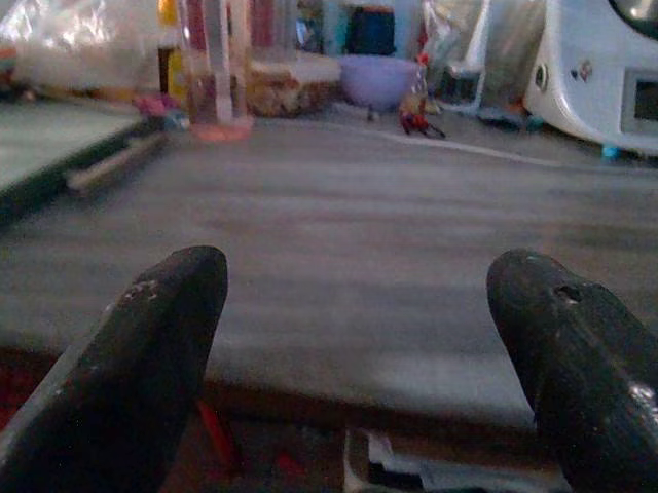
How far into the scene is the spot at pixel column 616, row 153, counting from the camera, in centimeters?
49.9 centimeters
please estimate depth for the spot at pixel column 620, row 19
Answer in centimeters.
50.2 centimeters
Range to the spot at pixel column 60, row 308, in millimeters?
215 millimeters
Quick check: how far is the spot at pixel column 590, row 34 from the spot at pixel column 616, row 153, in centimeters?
14.8 centimeters
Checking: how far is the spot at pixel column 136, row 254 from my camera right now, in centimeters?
26.0 centimeters
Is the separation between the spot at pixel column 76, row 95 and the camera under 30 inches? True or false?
true
